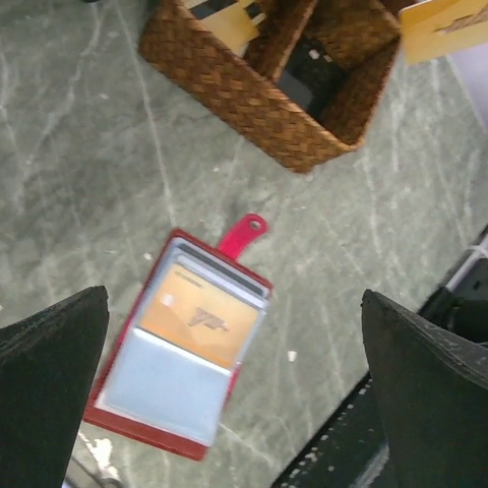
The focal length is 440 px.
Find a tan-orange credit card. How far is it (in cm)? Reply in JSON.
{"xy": [199, 317], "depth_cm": 34.7}
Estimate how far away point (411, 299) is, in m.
0.488
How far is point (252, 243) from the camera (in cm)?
39.8
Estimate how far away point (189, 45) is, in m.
0.323
